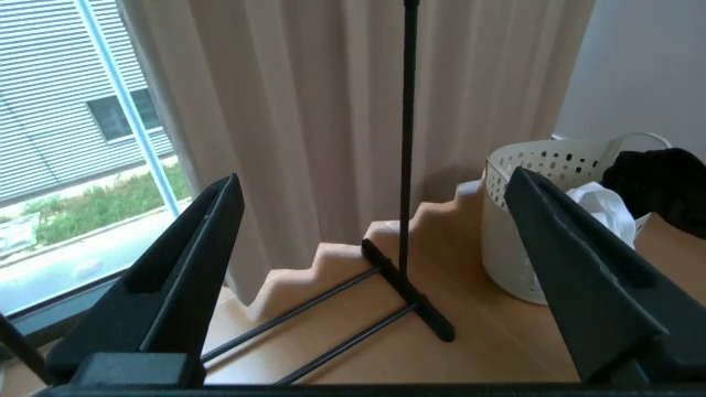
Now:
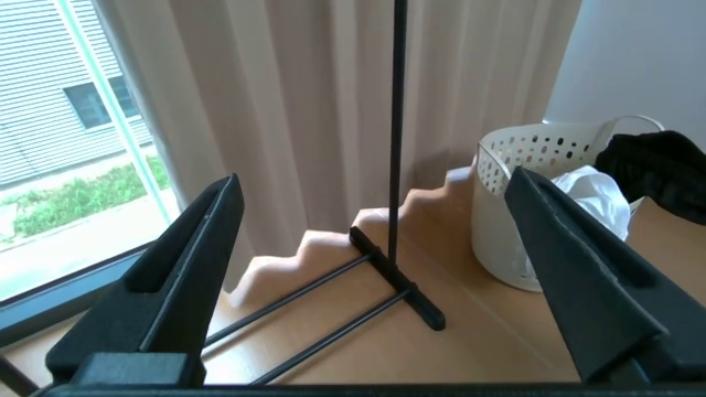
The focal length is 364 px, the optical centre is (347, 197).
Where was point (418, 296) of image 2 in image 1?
[428, 307]
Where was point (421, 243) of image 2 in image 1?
[431, 254]
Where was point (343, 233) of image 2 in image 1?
[355, 245]
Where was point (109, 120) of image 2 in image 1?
[130, 132]
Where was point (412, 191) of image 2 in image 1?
[422, 204]
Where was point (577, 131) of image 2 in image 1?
[586, 147]
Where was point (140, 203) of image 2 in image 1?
[157, 213]
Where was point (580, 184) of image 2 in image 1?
[586, 200]
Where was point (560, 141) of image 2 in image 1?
[569, 157]
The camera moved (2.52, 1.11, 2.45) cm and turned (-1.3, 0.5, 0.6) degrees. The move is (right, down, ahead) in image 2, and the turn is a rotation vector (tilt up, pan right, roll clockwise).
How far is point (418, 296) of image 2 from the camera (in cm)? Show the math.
Same point in image 1: (428, 307)
Lens distortion: small
Without the rotation = (428, 307) rotated by (1.3, -0.5, -0.6) degrees = (425, 297)
Disparity in x = 425 − 418 = 7 px, too small to triangulate
Depth ≈ 92.9 cm
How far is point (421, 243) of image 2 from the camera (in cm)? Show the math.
Same point in image 1: (431, 254)
Lens distortion: small
Without the rotation = (431, 254) rotated by (1.3, -0.5, -0.6) degrees = (428, 245)
Disparity in x = 428 − 421 = 7 px, too small to triangulate
Depth ≈ 112.0 cm
